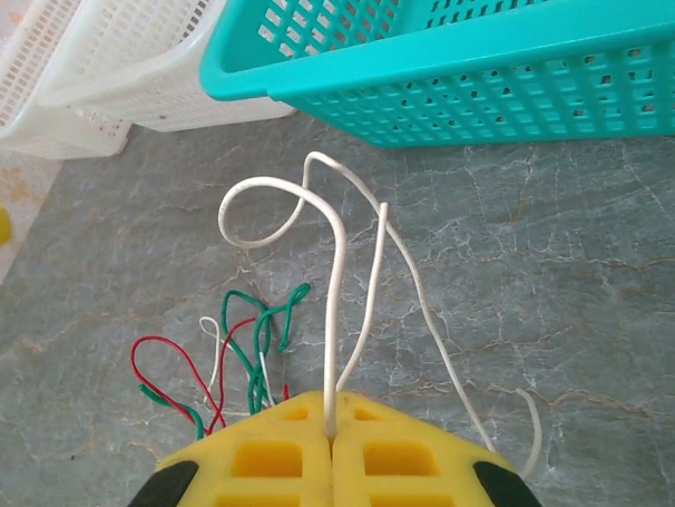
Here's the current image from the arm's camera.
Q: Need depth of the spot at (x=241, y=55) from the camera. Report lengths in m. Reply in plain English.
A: Maybe 0.212 m.
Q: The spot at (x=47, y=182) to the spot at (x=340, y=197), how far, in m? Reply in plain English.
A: The distance is about 0.532 m.
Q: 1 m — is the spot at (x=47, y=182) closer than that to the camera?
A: Yes
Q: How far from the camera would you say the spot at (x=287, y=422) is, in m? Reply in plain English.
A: Roughly 0.077 m from the viewpoint.
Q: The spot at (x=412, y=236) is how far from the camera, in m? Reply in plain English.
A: The camera is 0.231 m from the spot at (x=412, y=236).
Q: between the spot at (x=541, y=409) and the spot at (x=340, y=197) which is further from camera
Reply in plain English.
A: The spot at (x=340, y=197) is more distant.
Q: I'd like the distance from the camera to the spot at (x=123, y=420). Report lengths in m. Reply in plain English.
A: Around 0.312 m.
